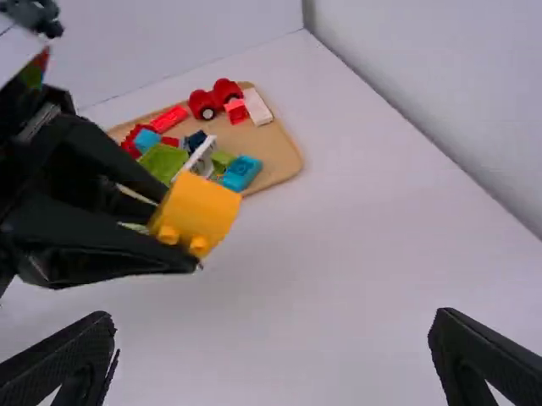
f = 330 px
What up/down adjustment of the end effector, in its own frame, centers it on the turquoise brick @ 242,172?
down: 0.088 m
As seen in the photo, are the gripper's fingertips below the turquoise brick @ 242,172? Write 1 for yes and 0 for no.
1
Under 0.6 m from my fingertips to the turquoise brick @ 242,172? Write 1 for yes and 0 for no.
1
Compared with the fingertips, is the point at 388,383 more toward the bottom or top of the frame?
bottom
